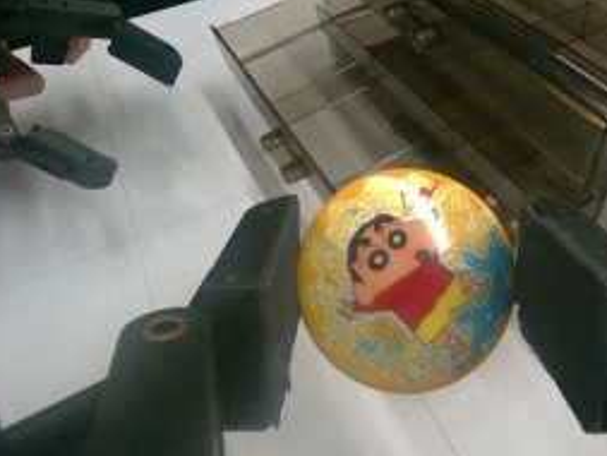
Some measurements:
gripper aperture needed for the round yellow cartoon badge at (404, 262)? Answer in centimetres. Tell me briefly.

I'd say 3.6cm.

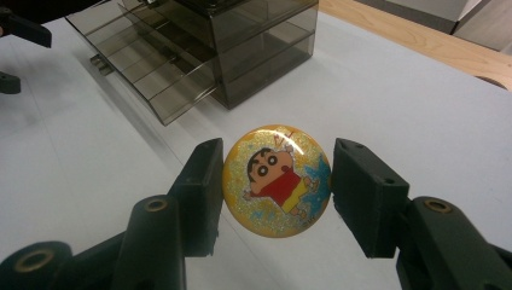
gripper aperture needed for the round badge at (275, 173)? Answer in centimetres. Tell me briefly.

I'd say 3.6cm.

